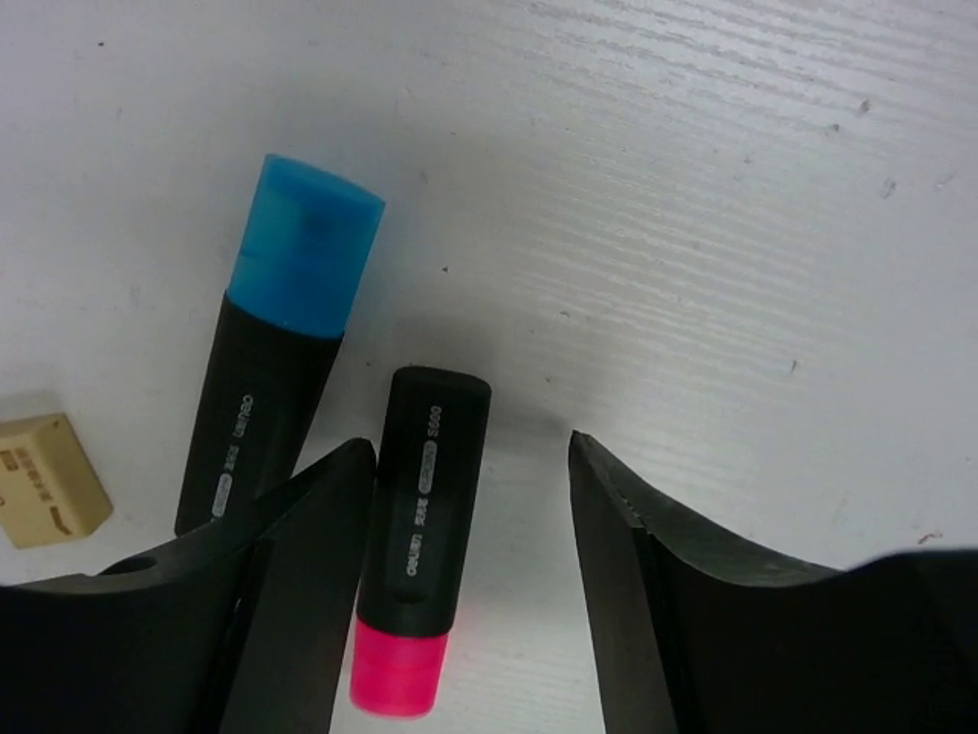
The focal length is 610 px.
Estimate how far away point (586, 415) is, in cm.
15.4
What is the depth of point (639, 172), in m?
0.131
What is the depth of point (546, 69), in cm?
12.4
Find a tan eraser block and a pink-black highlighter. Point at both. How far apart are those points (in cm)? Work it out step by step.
Tan eraser block: pixel (52, 496), depth ≈ 15.3 cm
Pink-black highlighter: pixel (436, 419), depth ≈ 14.3 cm
Gap in the image plane ≈ 10.1 cm
Depth gap = 15.3 - 14.3 = 1.0 cm
Total distance = √(gap in the image plane² + depth gap²) = √(10.1² + 1.0²) = 10.1 cm
